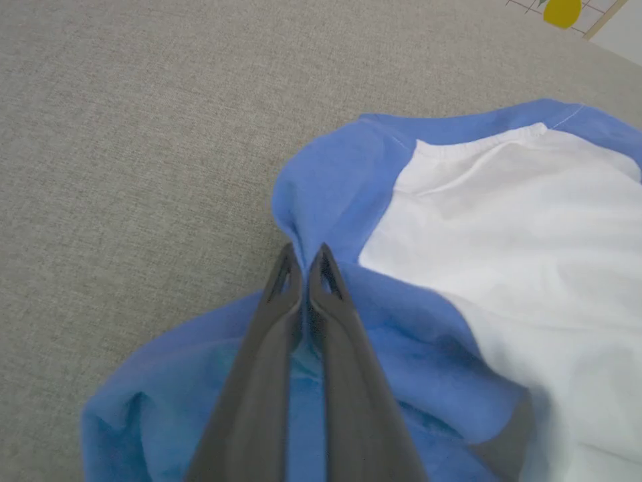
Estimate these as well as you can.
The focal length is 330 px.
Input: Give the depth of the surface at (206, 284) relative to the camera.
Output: It's roughly 5.5 inches from the lens.
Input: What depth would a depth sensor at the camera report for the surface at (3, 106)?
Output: It's 5.9 inches away.
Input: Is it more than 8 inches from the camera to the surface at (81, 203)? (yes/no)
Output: No.
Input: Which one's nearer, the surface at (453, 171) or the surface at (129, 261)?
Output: It's the surface at (129, 261).
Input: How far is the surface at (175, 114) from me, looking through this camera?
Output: Looks like 6.5 inches.
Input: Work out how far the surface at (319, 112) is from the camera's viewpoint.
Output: About 7.2 inches from the camera.
